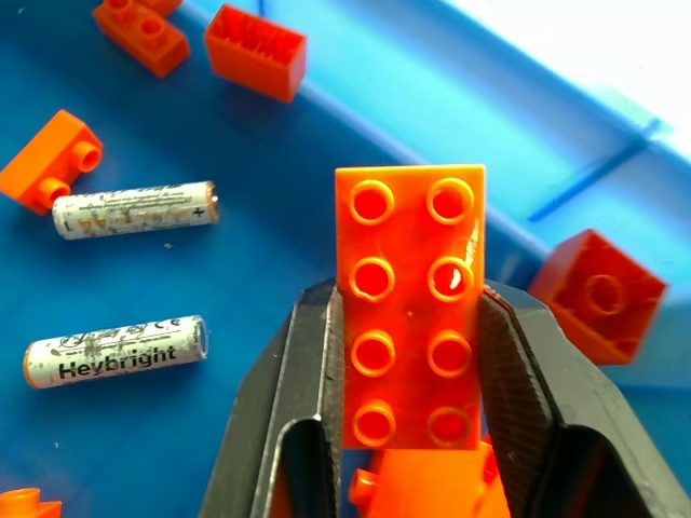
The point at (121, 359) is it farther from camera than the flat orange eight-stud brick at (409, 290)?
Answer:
Yes.
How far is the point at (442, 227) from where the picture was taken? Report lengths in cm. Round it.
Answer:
Looks like 9 centimetres.
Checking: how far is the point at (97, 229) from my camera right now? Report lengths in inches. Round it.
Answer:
I'd estimate 5 inches.
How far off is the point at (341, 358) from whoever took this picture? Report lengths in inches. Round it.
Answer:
It's roughly 3 inches from the lens.
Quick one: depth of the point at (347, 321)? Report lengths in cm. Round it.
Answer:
Looks like 9 centimetres.
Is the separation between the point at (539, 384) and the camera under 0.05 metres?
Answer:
No.
